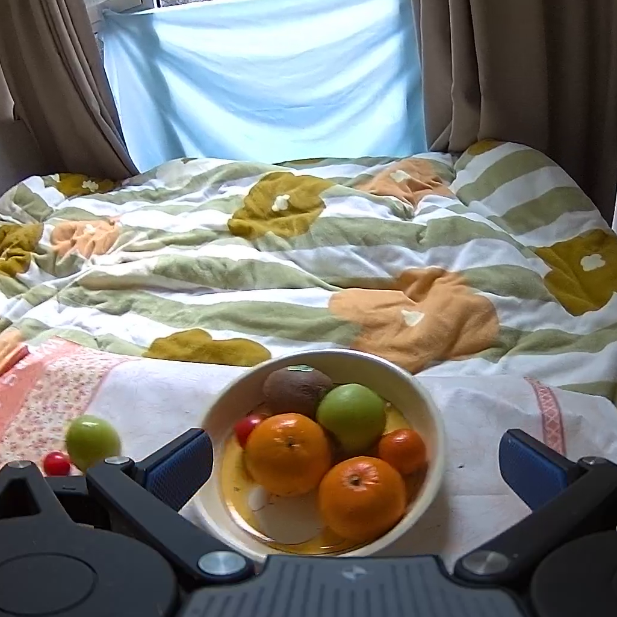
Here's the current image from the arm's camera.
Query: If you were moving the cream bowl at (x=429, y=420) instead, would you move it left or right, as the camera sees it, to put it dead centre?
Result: left
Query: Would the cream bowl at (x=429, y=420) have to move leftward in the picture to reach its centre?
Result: yes
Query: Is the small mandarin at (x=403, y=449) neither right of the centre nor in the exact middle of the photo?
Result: no
